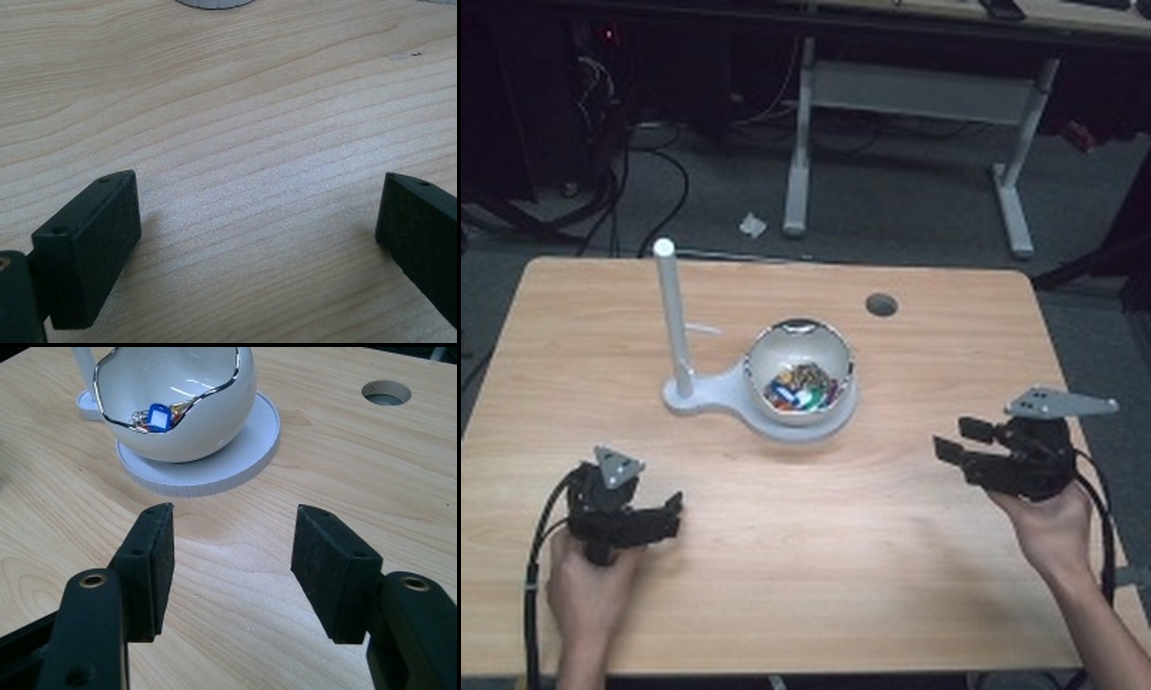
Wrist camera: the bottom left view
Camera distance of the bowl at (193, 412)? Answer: About 8.6 inches.
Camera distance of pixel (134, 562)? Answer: About 2.9 inches.
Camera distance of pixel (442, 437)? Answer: About 11.8 inches.
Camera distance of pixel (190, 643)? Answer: About 8.1 inches.
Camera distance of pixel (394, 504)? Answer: About 10.2 inches.
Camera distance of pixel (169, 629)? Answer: About 8.3 inches.
